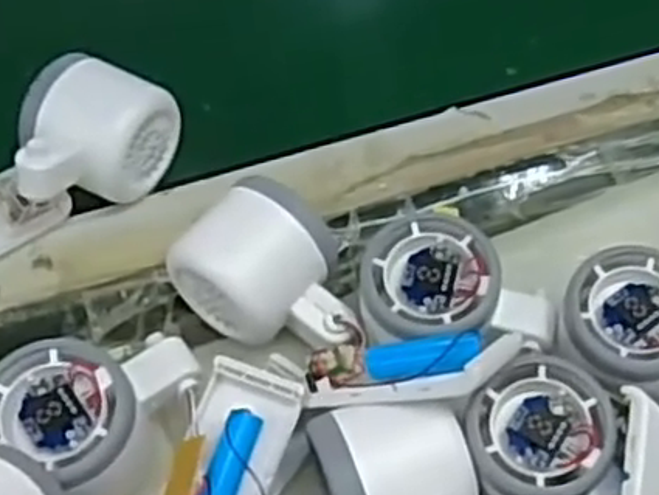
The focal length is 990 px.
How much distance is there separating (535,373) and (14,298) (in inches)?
9.70

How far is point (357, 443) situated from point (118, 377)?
94 mm

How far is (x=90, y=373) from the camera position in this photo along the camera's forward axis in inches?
15.20

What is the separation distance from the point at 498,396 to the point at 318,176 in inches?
6.56

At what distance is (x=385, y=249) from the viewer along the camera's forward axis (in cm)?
41.6

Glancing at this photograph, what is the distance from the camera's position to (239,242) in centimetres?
41.8

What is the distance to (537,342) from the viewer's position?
0.413 meters

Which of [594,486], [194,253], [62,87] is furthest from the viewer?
[62,87]

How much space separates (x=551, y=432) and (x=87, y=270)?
0.769 feet

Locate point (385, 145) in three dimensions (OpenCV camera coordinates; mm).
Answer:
(29, -53, 513)

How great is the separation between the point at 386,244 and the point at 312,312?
4.4 cm

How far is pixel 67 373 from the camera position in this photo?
1.271ft

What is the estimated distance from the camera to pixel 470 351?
364 mm

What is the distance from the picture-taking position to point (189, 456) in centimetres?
38.4

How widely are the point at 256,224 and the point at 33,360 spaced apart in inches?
4.08

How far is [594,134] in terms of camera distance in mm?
499

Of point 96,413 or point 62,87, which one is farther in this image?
point 62,87

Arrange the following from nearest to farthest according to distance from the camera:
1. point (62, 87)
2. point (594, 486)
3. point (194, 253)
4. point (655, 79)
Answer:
point (594, 486) → point (194, 253) → point (62, 87) → point (655, 79)

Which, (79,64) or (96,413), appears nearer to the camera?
(96,413)

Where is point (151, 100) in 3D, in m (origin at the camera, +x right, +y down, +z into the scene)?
(-0.082, -0.068, 0.472)

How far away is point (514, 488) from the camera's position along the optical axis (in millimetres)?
365

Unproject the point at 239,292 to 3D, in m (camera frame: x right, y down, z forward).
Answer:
(-0.037, 0.019, 0.416)

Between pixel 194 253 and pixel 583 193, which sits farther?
pixel 583 193
